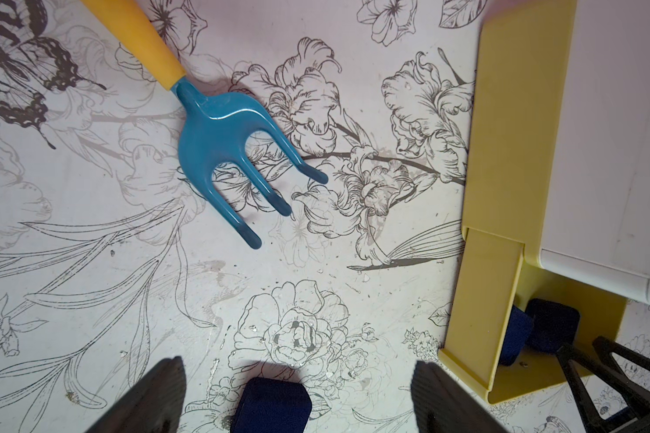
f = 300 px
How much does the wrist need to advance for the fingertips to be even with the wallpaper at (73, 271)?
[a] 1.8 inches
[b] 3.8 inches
b
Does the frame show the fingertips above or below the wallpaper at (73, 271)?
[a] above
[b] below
b
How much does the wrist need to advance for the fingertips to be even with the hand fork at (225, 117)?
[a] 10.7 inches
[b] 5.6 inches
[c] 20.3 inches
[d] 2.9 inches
b
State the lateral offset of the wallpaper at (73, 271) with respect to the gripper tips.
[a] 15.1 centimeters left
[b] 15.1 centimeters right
a
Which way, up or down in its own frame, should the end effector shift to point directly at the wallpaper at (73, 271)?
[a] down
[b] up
a
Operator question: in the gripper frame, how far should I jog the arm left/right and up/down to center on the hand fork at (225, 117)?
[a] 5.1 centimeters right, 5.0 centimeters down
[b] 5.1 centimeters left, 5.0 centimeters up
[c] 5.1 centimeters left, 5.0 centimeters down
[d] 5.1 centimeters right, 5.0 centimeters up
b
